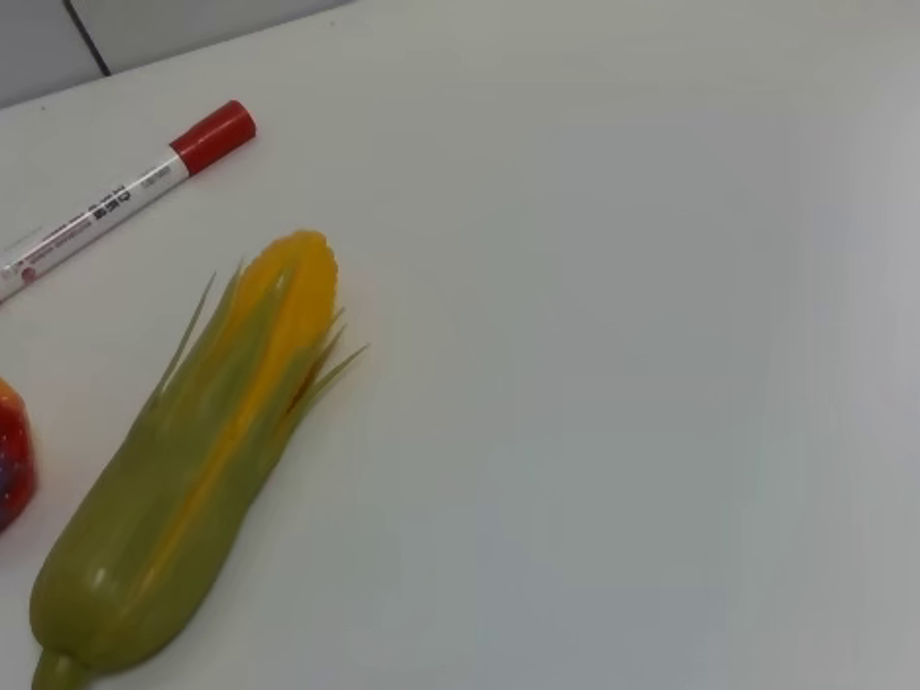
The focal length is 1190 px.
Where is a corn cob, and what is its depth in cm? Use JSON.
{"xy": [189, 482], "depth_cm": 42.7}
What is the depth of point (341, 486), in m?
0.467
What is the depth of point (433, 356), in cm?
50.4
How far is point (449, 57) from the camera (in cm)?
62.8
